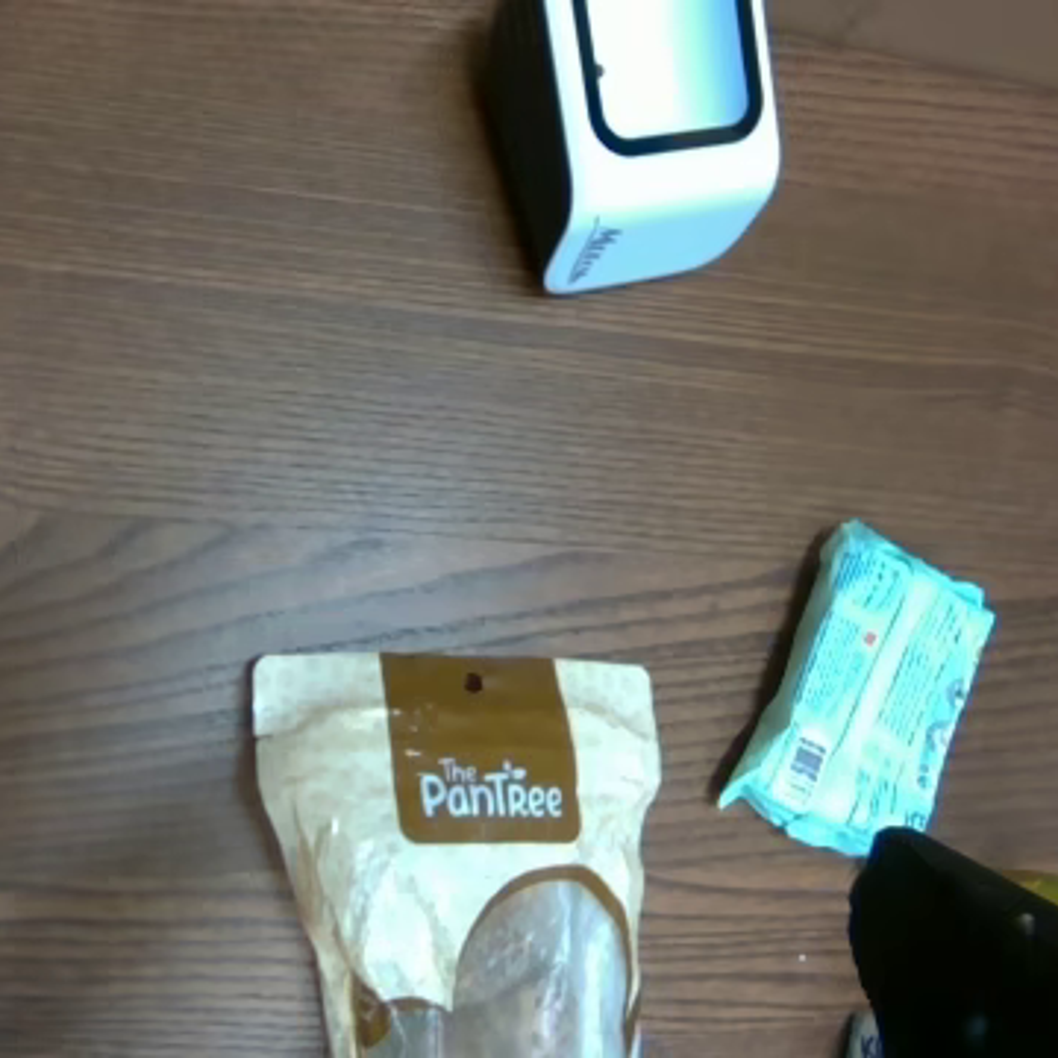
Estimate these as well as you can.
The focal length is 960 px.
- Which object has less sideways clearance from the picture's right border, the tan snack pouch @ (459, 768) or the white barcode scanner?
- the white barcode scanner
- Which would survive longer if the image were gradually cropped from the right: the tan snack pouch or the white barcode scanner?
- the tan snack pouch
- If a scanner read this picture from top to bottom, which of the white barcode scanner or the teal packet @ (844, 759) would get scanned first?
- the white barcode scanner
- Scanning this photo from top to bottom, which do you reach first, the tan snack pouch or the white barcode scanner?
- the white barcode scanner
